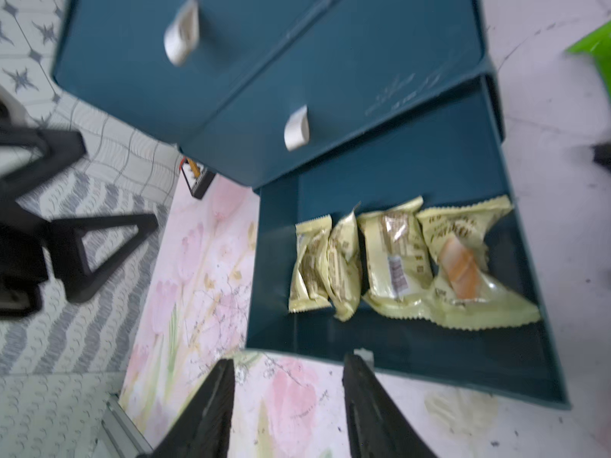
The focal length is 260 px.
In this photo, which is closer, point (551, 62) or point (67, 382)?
point (551, 62)

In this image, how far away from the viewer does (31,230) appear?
6.64 inches

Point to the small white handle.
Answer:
(361, 353)

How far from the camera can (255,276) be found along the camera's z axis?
0.230 m

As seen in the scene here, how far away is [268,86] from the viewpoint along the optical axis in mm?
142

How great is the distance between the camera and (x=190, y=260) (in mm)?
448

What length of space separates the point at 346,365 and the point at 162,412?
16.12 inches

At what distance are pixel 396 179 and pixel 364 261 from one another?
7.6 centimetres

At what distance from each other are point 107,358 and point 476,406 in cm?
63.4

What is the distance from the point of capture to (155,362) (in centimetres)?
42.1

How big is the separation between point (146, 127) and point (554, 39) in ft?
0.951

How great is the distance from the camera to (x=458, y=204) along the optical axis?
7.73 inches

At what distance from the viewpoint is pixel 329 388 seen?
0.220m

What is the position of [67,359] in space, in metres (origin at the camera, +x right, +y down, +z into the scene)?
(-0.453, 0.231, 0.455)

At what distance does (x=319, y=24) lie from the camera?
11.5cm

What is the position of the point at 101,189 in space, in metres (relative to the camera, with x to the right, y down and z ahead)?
(-0.445, -0.080, 0.523)

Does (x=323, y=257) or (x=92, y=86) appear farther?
(x=323, y=257)

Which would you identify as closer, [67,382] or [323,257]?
[323,257]
